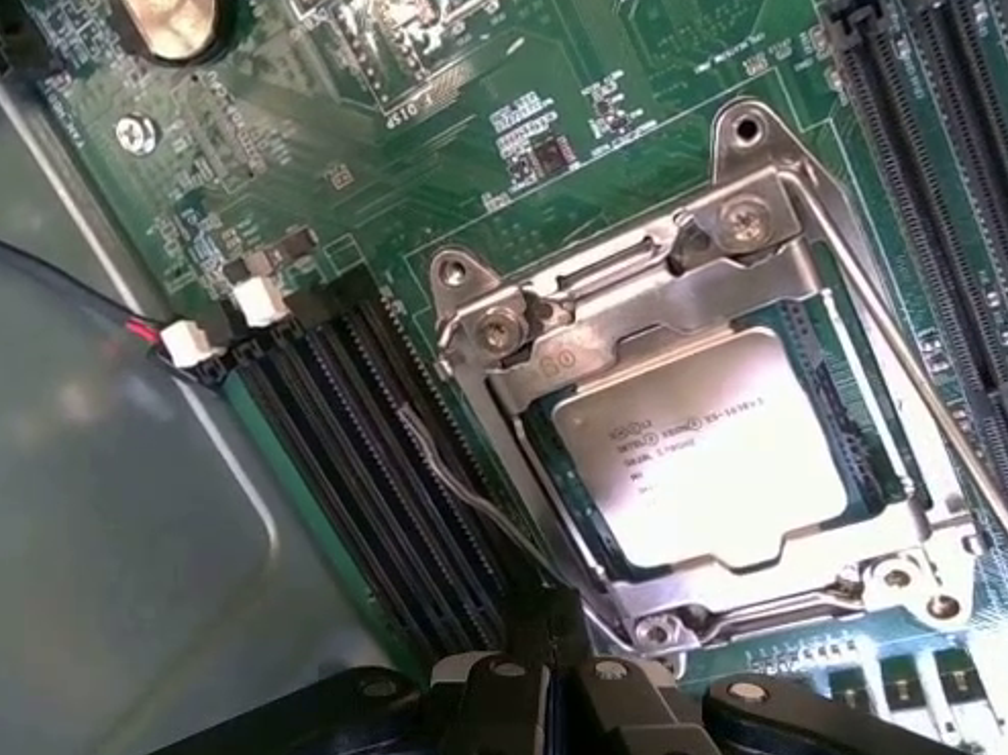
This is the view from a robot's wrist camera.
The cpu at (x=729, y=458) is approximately 1.7 in in width.
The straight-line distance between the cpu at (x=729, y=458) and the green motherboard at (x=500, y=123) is 2.8 in.
